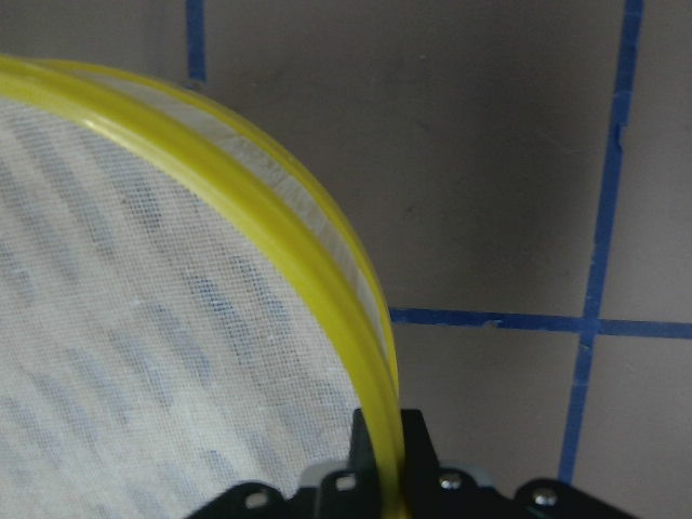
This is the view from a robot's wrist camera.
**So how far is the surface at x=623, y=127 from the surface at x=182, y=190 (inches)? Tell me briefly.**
Around 9.8 inches, point to point.

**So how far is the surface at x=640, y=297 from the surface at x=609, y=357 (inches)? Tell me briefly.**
Around 1.6 inches, point to point.

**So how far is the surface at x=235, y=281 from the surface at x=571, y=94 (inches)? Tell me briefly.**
Around 8.9 inches, point to point.

